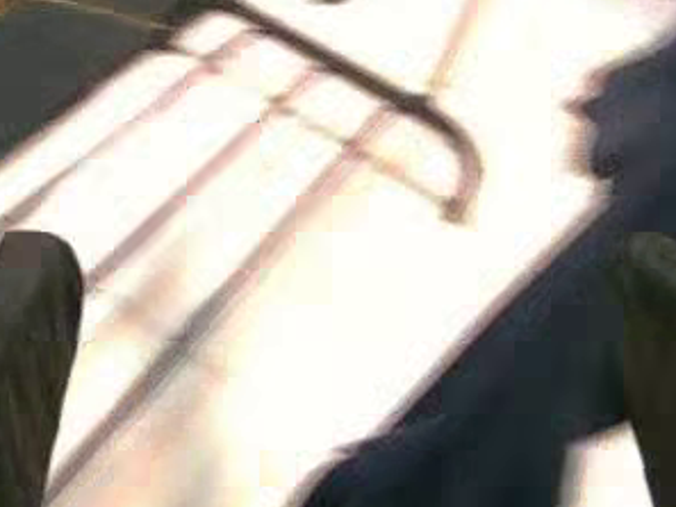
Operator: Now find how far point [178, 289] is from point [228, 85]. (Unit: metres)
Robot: It's about 0.357 m.
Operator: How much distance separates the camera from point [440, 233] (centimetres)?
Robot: Close to 120.3 cm.
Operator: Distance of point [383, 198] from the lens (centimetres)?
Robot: I'd estimate 120.7 cm.
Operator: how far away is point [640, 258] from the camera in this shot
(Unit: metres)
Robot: It's roughly 0.102 m from the lens.
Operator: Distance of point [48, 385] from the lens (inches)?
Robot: Estimated at 3.6 in.
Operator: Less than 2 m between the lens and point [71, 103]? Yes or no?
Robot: Yes.
